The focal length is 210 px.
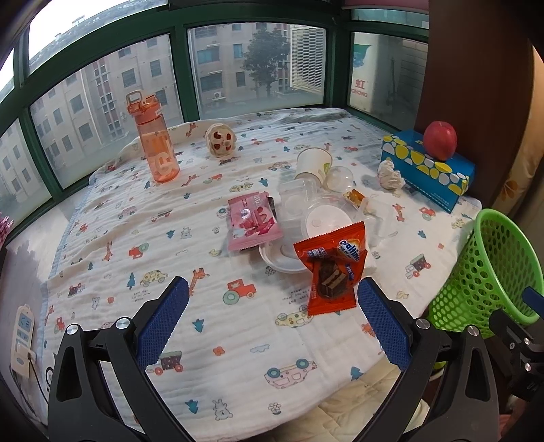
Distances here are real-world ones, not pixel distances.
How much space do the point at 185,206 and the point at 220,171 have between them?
0.437 feet

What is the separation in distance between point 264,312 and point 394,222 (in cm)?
27.2

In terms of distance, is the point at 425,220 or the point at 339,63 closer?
the point at 425,220

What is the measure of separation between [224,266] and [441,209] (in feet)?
1.454

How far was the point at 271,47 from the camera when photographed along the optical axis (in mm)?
582

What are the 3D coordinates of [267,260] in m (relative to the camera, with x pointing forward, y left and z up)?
(0.282, 0.009, -0.056)

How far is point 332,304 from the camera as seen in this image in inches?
9.23

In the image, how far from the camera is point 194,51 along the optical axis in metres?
0.474

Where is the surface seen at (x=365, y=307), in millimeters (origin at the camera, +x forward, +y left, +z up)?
(99, -50, -47)

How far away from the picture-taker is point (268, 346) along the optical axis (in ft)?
0.686

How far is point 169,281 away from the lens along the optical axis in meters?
0.275

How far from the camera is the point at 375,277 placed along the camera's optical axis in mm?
262

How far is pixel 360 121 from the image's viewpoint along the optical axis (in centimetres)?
73.1

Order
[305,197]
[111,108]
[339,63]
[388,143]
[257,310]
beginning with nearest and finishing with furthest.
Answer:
1. [257,310]
2. [305,197]
3. [388,143]
4. [111,108]
5. [339,63]

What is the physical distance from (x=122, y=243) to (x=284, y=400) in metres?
0.376

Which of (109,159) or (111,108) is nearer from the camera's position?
(111,108)

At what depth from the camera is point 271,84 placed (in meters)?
0.692
